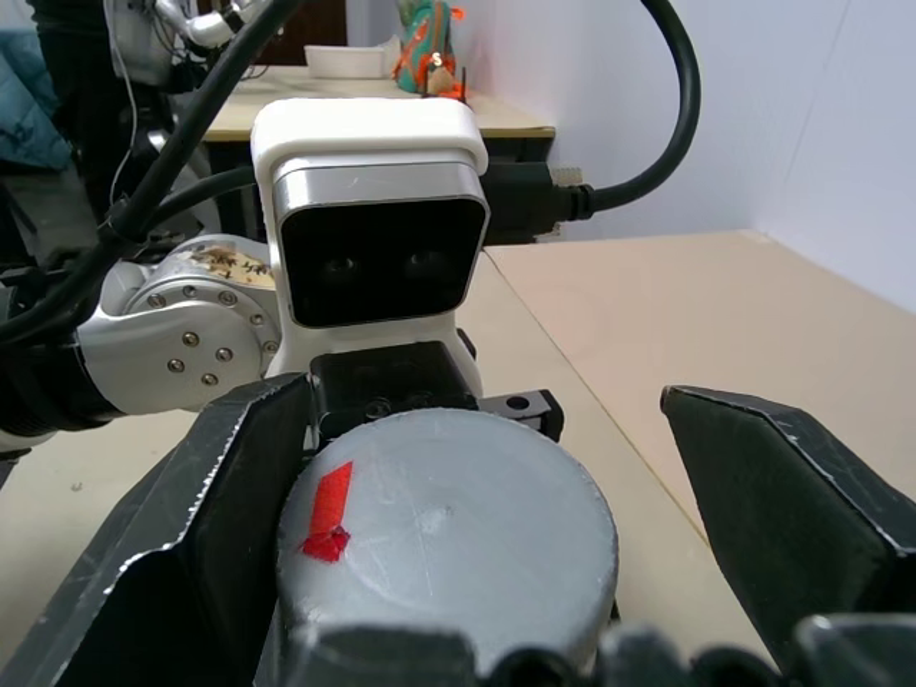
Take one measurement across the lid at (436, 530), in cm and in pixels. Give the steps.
Physical span ≈ 4.6 cm
Edges: (289, 496), (615, 573)
Apparent span = √((615 − 289)² + (573 − 496)²) = 335 px
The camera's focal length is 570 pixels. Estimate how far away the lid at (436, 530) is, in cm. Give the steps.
Depth = focal length × physical span / apparent span = 570 × 4.6 / 335 = 7.8 cm
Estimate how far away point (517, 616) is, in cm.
6.8
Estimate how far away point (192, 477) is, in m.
0.063
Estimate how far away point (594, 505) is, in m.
0.081
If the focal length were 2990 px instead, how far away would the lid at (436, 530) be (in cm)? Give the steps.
Depth = focal length × physical span / apparent span = 2990 × 4.6 / 335 = 41.1 cm
